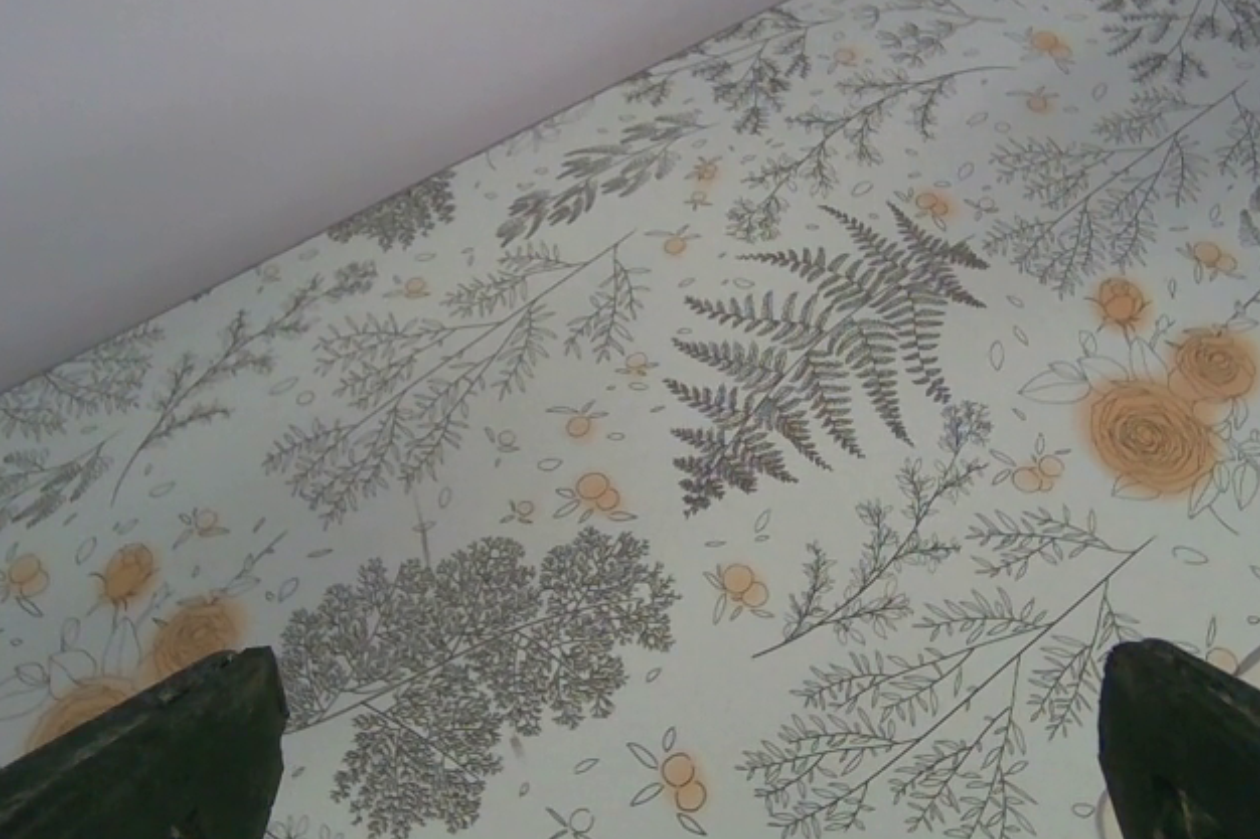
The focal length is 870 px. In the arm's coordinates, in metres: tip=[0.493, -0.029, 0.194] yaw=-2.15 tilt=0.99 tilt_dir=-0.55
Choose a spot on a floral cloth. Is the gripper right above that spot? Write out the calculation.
Floral cloth: pixel (940, 347)
Going straight down, the gripper lands at: (720, 828)
Error right in the picture ≈ 0.086 m
Error up in the picture ≈ 0.160 m
Picture right, in the arm's axes = (cos(yaw), sin(yaw)) = (cos(-2.15), sin(-2.15)) = (-0.547, -0.837)
Picture up, in the arm's axes = (-sin(yaw), cos(yaw)) = (0.837, -0.547)
Move = error right × picture right + error up × picture up = 0.086 × (-0.547, -0.837) + 0.160 × (0.837, -0.547) = (0.087, -0.160) m
New position = tip + move = (0.493, -0.029) + (0.087, -0.160) = (0.580, -0.189) m
Distance to move = √(0.087² + (-0.160)²) = 0.182 m
Lined up (within 0.02 m)? 0.182 ≥ 0.02, so no
